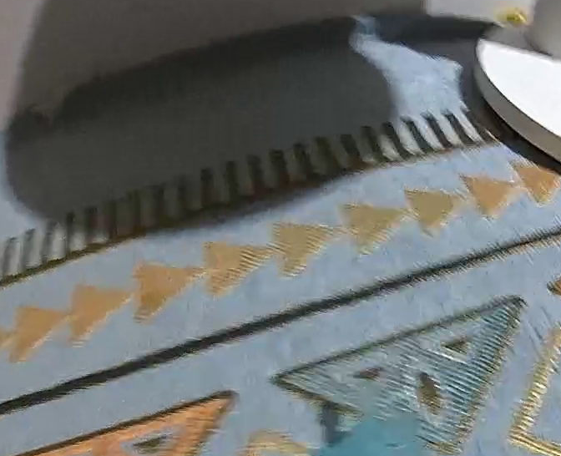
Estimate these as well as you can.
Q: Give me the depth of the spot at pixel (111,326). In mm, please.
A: Approximately 172 mm.
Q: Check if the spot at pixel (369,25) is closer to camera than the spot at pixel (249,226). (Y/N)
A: N.
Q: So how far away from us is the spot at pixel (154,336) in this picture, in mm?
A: Approximately 166 mm.
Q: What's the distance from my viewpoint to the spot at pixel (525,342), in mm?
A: Approximately 147 mm.
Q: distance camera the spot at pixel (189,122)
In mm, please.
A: Approximately 248 mm.
